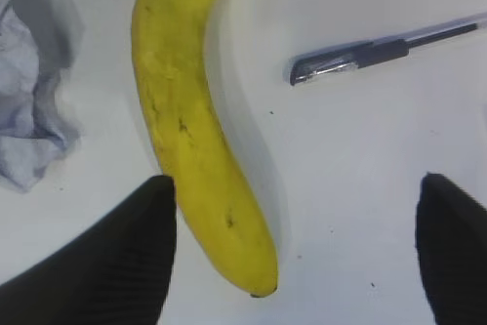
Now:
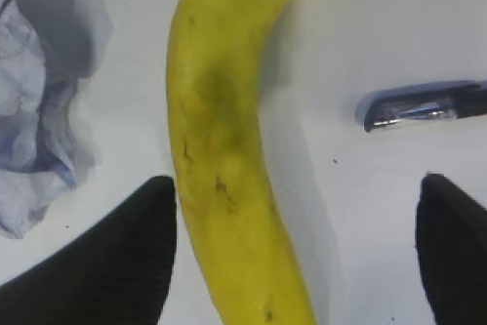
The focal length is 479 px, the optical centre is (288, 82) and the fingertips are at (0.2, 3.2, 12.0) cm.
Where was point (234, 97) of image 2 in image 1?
[187, 62]
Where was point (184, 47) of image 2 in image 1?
[145, 28]
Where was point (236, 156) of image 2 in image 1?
[192, 105]
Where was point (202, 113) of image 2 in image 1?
[163, 75]
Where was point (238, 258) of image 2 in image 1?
[201, 181]
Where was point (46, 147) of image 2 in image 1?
[40, 124]
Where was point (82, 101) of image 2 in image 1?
[65, 86]
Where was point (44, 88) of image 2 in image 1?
[38, 72]
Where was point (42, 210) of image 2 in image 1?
[42, 170]
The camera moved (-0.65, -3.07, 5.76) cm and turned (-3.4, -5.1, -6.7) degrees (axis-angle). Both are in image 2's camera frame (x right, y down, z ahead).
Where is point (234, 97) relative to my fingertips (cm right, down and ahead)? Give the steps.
Same point in image 1: (187, 62)
Lens distortion: small
With the camera's turn undone = (187, 62) rotated by (3.4, 5.1, 6.7) degrees = (235, 25)
Shift in y = 25 - 97 = -72 px
Pixels from centre = 25 - 82 = -57 px
Depth = (focal length * move down - pixels from centre * move ahead) / shift = (479 * (-3.07) - (-57) * 5.76) / (-72) = (-1470.53 - (-328.32)) / (-72) = -1142.21 / (-72) = 15.9 cm
Right of the camera = (x - centre x) * depth / focal length = (234 - 288) * 15.9 / 479 = -1.8 cm
Down from the camera = (y - centre y) * depth / focal length = (97 - 82) * 15.9 / 479 = 0.5 cm
Offset = (right, down, depth) - fingertips = (-1.8, 0.5, 15.9) - (0.2, 3.2, 12.0) = (-2.0, -2.7, 3.9) cm
If I closed now, would that point be between the fingertips? no
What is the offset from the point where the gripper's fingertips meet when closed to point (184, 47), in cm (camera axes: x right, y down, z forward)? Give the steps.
Same point in image 1: (145, 28)
Lens distortion: small
With the camera's turn undone = (145, 28) rotated by (3.4, 5.1, 6.7) degrees = (198, -13)
Shift in y = -13 - 47 = -60 px
Pixels from centre = -13 - 82 = -95 px
Depth = (focal length * move down - pixels from centre * move ahead) / shift = (479 * (-3.07) - (-95) * 5.76) / (-60) = (-1470.53 - (-547.2)) / (-60) = -923.33 / (-60) = 15.4 cm
Right of the camera = (x - centre x) * depth / focal length = (184 - 288) * 15.4 / 479 = -3.3 cm
Down from the camera = (y - centre y) * depth / focal length = (47 - 82) * 15.4 / 479 = -1.1 cm
Offset = (right, down, depth) - fingertips = (-3.3, -1.1, 15.4) - (0.2, 3.2, 12.0) = (-3.5, -4.3, 3.4) cm
If I closed now, would that point be between the fingertips? no
